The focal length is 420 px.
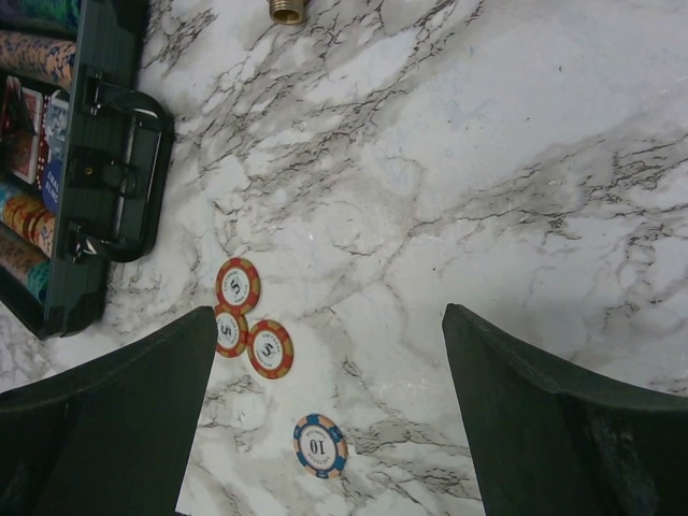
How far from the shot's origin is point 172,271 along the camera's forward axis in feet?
1.120

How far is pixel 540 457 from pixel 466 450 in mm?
153

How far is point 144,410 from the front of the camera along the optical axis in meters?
0.096

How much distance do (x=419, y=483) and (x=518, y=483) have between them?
0.162 meters

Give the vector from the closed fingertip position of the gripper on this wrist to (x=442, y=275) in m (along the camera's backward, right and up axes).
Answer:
(-0.069, 0.055, 0.012)

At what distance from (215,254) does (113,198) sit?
0.426 feet

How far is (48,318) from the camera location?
14.13 inches

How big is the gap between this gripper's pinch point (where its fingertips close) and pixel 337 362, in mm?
115

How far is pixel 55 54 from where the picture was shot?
338mm

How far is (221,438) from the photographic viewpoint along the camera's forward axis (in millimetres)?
318

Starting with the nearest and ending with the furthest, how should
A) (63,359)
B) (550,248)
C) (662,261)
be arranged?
(662,261) → (550,248) → (63,359)

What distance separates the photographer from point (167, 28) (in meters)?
0.331

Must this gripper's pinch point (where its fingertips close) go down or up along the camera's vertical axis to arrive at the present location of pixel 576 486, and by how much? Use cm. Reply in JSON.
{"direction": "down", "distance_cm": 1.7}

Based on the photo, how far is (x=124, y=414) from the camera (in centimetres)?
8.7

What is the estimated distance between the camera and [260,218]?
0.285 metres

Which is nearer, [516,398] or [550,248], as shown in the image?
[516,398]

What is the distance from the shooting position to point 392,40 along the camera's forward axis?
0.226 meters

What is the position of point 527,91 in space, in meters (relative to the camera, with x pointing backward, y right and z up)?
(-0.191, 0.082, 0.077)

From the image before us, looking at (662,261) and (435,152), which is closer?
(662,261)

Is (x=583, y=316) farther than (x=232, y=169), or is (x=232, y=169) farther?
(x=232, y=169)

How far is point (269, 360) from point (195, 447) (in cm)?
12.2

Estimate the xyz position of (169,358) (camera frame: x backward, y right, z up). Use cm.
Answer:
(-10.9, -4.6, -2.6)

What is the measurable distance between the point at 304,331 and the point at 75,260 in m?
0.217

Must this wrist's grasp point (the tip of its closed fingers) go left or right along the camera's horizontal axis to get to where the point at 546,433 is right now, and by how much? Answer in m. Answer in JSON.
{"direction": "right", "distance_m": 0.042}

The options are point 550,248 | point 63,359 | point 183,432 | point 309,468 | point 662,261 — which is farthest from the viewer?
point 63,359

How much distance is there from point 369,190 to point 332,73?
7.5 centimetres

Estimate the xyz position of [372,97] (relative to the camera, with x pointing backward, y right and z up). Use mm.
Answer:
(-235, 14, 91)
